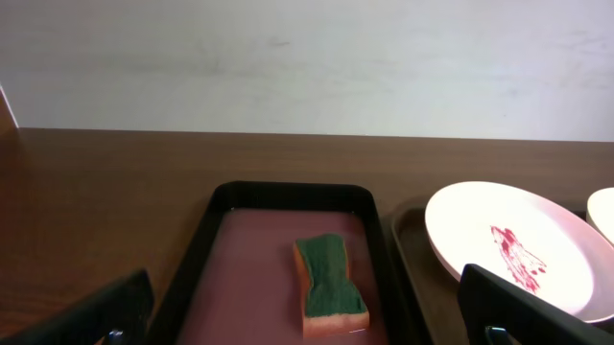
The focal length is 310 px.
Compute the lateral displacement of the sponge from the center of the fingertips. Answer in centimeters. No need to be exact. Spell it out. Right by two centimetres
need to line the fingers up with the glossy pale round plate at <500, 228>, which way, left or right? Right
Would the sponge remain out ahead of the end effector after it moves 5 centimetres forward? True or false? True
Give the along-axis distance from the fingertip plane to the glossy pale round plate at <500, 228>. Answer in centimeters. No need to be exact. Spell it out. Twenty-three centimetres
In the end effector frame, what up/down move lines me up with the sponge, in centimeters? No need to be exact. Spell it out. Down by fourteen centimetres
